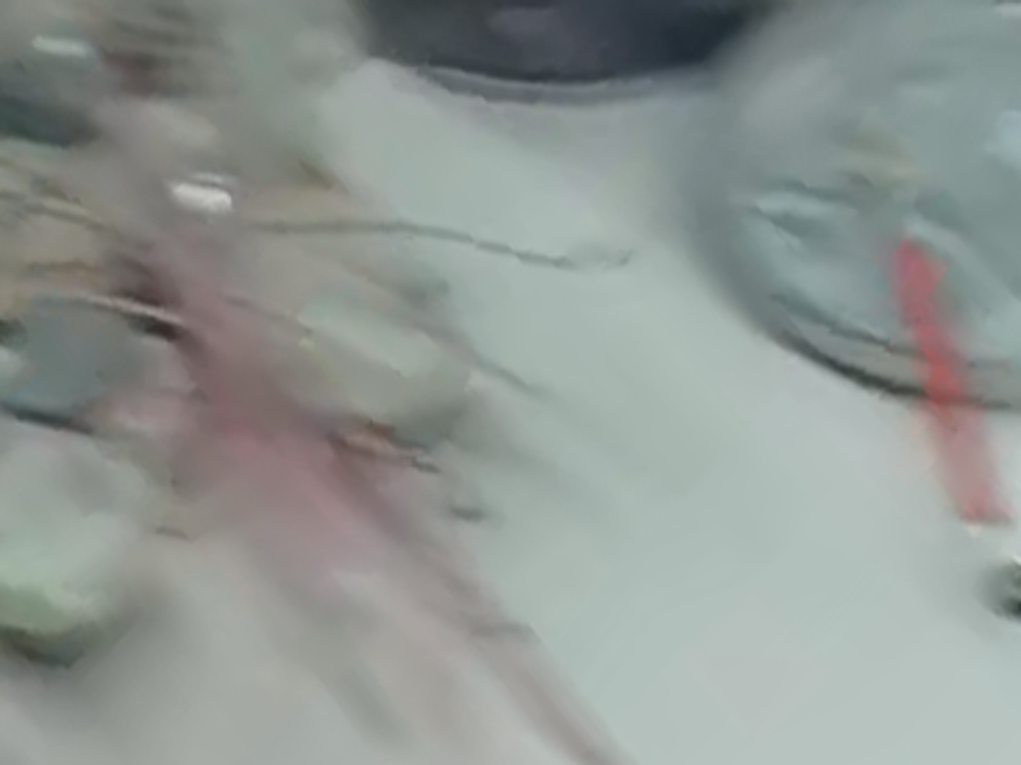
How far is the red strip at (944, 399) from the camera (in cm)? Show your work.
Endpoints: (905, 239), (984, 525)
Physical size ≈ 5.1 cm
Size in pixels = √((984 − 905)² + (525 − 239)²) = 297 px
Focal length ≈ 2040 px
Distance = focal length × physical size / size in pixels = 2040 × 5.1 / 297 = 35.0 cm
